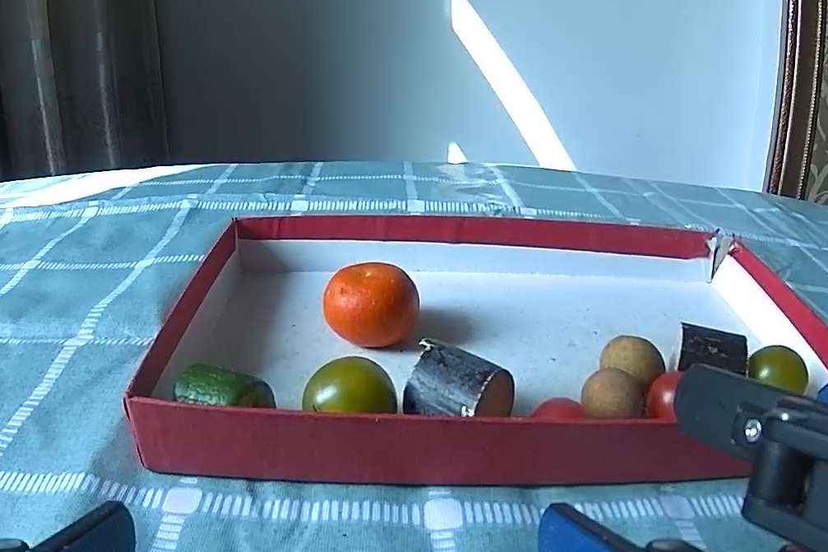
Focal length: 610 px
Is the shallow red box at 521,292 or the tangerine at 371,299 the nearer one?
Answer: The tangerine.
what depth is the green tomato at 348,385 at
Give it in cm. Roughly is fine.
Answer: About 22 cm.
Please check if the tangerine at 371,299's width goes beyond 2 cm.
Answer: Yes.
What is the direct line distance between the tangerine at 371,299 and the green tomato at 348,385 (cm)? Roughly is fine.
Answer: About 7 cm.
